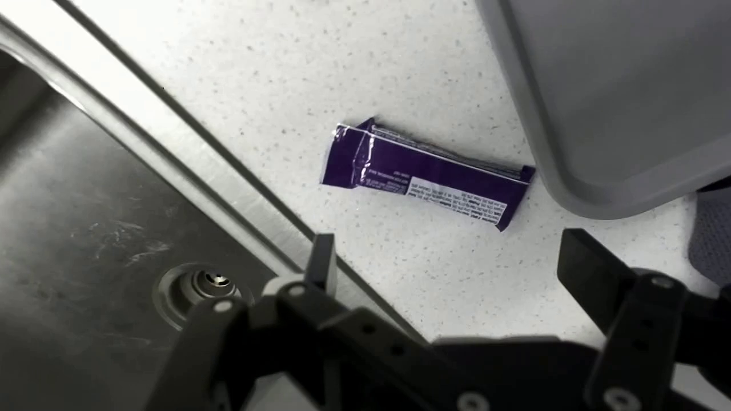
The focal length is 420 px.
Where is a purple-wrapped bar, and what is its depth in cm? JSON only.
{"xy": [428, 174], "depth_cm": 26.8}
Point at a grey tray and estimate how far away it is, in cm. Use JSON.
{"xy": [634, 86], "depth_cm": 26.5}
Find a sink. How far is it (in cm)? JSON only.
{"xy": [115, 229], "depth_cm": 44.8}
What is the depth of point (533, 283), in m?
0.337
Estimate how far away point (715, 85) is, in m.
0.265
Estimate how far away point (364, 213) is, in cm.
30.3
